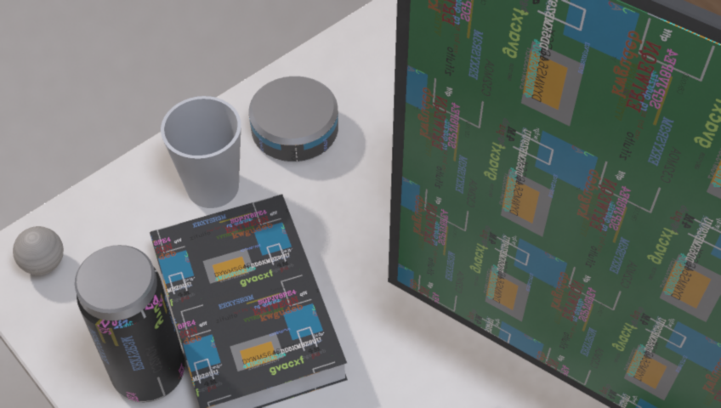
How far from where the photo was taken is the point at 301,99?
3.365ft

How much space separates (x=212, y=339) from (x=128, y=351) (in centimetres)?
9.3

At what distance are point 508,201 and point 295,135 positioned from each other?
37.0cm

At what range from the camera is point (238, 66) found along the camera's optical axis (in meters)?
2.136

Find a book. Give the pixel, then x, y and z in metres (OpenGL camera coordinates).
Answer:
(247, 307), at (-0.094, -0.086, -0.899)

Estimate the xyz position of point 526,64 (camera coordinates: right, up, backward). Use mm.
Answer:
(88, 74, -570)

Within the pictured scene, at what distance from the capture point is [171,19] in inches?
87.06

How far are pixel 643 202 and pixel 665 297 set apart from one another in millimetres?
80

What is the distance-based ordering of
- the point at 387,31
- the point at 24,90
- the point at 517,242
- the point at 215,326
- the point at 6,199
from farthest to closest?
the point at 24,90, the point at 6,199, the point at 387,31, the point at 215,326, the point at 517,242

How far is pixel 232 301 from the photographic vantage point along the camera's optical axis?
2.960 ft

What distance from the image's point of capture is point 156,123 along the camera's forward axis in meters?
2.054

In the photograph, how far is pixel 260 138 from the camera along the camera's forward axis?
1012 millimetres

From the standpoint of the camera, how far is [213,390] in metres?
0.855

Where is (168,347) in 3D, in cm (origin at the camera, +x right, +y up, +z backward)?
(-14.9, -11.1, -83.8)

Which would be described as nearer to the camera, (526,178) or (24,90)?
(526,178)

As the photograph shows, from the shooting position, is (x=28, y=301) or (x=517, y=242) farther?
(x=28, y=301)

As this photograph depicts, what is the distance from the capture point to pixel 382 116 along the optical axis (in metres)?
1.058

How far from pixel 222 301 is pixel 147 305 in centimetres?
12.7

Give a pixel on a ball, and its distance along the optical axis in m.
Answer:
(37, 250), 0.924 m
